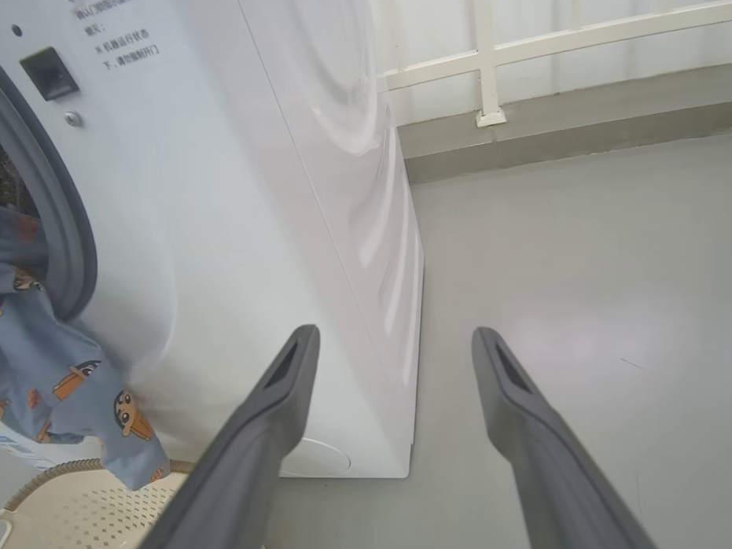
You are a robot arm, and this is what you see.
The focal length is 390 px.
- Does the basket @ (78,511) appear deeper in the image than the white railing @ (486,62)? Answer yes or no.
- no
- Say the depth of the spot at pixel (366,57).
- 16.8 in
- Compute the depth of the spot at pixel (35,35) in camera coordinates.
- 7.1 in
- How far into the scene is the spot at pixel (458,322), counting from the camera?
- 23.5 in
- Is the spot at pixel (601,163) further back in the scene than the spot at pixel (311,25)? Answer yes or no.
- yes
